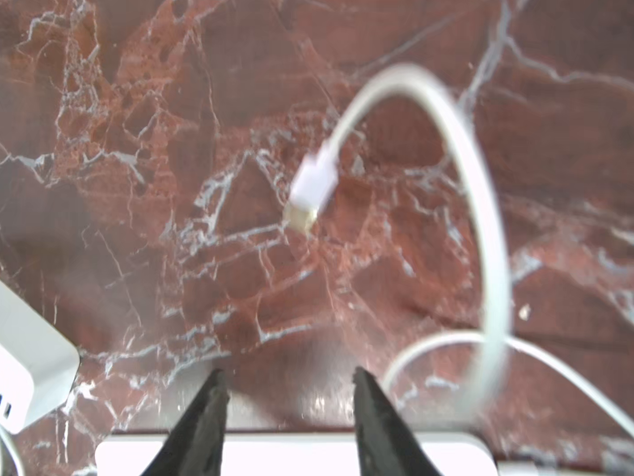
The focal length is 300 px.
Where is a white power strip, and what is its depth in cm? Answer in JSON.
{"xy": [10, 356], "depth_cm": 19.4}
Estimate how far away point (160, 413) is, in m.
0.200
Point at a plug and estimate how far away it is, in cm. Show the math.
Location: (314, 183)
Endpoints: (292, 227), (330, 150)
Size in pixels = √((330 − 292)² + (227 − 150)²) = 86 px
Physical size ≈ 4.3 cm
Depth = focal length × physical size ÷ size in pixels = 300 × 4.3 ÷ 86 = 15.0 cm
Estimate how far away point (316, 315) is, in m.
0.163
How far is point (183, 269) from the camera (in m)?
0.186
